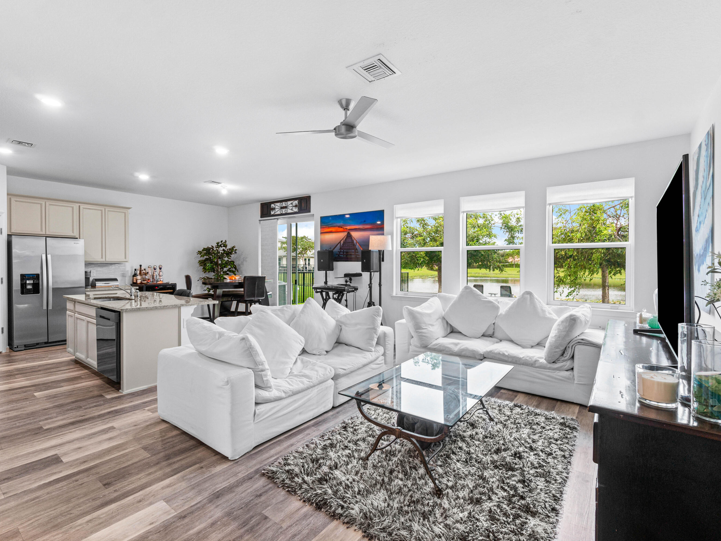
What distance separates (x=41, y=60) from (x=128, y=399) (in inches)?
105

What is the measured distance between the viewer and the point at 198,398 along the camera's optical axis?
2.42m

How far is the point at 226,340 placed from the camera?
245 centimetres

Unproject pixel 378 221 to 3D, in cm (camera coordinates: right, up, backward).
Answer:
(28, 81, -612)

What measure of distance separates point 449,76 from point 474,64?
0.66ft

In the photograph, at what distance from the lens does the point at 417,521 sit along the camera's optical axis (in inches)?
68.1

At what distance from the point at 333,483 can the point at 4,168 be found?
6.03m

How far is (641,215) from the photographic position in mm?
4065

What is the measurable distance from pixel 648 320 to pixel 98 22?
4.38 metres

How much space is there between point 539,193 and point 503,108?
1870 millimetres

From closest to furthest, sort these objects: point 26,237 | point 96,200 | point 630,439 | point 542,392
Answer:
1. point 630,439
2. point 542,392
3. point 26,237
4. point 96,200

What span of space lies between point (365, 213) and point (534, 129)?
309cm

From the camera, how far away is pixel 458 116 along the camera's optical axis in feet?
10.9

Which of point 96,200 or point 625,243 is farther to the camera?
point 96,200

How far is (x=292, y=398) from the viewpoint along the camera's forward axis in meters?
2.61

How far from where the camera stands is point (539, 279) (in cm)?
469

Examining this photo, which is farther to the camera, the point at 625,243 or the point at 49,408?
the point at 625,243

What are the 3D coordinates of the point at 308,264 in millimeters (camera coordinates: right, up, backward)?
(-1044, 131, -7391)

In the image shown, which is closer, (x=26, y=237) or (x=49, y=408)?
(x=49, y=408)

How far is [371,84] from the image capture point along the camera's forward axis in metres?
2.70

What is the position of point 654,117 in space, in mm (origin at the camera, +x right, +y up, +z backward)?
(2623, 1366, -3393)

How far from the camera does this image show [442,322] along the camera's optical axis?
173 inches

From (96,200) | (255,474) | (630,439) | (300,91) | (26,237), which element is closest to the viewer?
(630,439)
